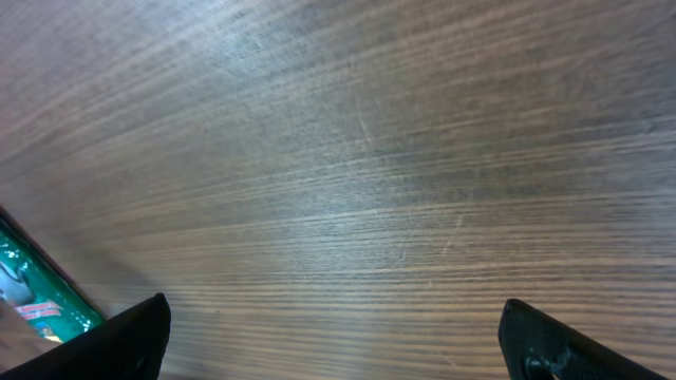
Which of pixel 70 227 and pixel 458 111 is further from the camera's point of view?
pixel 70 227

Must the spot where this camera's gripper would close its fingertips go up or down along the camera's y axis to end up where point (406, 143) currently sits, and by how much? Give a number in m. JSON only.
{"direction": "up", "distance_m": 0.052}

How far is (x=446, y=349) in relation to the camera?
186 millimetres

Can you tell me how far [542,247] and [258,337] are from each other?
0.199m

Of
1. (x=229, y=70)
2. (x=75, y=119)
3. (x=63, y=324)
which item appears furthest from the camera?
(x=63, y=324)

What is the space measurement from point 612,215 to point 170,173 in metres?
0.196

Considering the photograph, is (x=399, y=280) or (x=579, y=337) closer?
(x=579, y=337)

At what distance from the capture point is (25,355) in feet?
1.746

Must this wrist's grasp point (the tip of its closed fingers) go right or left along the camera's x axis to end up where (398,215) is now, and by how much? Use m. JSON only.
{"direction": "right", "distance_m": 0.028}

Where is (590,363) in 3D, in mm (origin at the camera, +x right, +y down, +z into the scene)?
(47, 32, 62)

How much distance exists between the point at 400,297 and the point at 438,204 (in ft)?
0.204

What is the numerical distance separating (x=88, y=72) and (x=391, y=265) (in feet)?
0.569

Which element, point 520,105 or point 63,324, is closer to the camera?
point 520,105

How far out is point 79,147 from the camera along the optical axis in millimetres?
199

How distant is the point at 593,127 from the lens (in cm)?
10.4

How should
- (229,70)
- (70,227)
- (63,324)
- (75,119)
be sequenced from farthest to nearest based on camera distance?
(63,324) > (70,227) > (75,119) > (229,70)

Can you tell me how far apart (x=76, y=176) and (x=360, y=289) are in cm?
19.2

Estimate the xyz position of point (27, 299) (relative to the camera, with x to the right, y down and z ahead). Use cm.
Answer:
(-29.9, 10.7, 33.1)

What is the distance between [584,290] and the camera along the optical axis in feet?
0.447

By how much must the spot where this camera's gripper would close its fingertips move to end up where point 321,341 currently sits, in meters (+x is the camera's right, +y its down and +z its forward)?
(-0.008, 0.065, 0.128)

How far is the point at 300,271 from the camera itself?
0.626ft

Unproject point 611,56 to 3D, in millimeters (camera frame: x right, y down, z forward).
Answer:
(76, -37, 94)

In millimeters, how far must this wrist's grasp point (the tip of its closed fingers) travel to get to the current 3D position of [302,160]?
73

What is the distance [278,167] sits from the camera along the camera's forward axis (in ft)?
0.510

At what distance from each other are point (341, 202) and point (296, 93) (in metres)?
0.051

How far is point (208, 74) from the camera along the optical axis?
0.141m

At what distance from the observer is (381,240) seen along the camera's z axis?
158 mm
